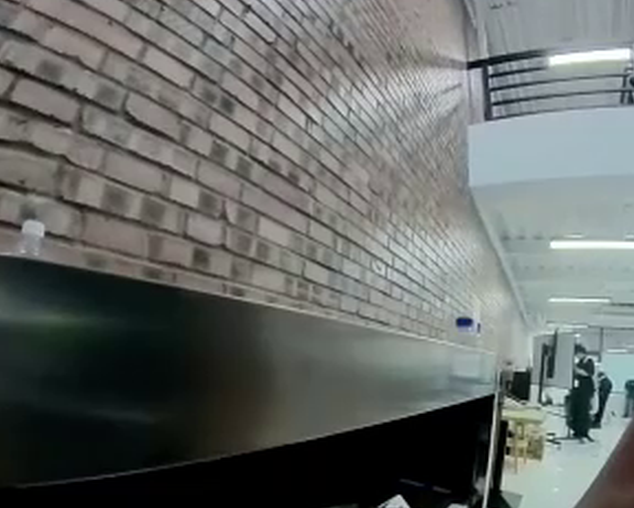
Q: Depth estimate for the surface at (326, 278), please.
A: approximately 1.03 m
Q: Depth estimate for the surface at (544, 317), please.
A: approximately 4.24 m
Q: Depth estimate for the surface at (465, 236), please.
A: approximately 2.47 m
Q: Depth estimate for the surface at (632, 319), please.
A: approximately 3.50 m
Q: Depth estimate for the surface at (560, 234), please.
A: approximately 3.08 m
